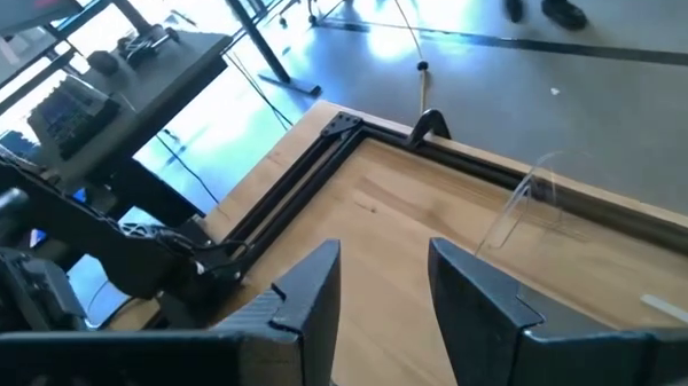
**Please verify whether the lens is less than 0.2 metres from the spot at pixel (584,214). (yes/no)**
No

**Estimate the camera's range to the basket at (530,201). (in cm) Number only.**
45.3

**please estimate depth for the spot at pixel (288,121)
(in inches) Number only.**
95.7

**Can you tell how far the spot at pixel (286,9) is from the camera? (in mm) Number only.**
3419

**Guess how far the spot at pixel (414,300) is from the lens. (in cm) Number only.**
44.3

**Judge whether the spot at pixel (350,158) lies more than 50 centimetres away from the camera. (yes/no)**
Yes

